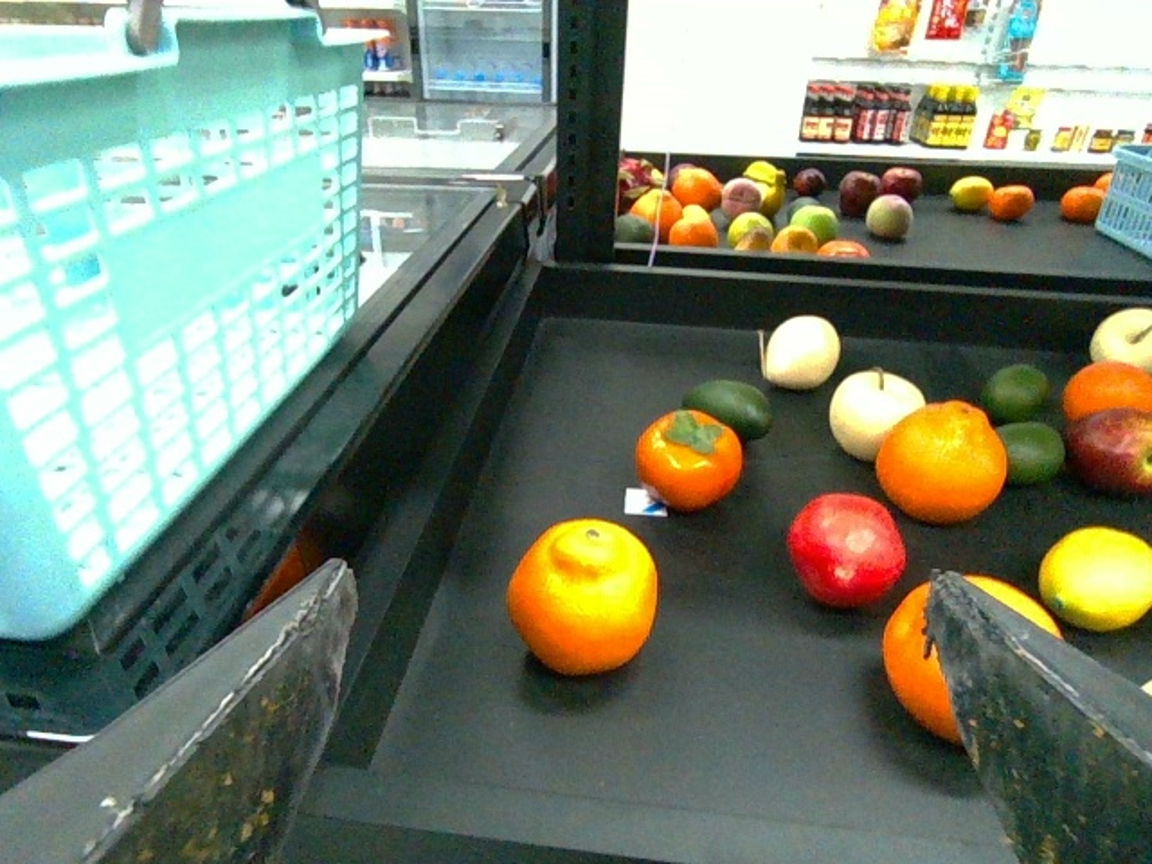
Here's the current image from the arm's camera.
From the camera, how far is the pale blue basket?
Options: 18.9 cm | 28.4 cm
28.4 cm
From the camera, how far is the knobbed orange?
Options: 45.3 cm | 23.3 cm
45.3 cm
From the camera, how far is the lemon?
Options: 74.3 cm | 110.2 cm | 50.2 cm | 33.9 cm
50.2 cm
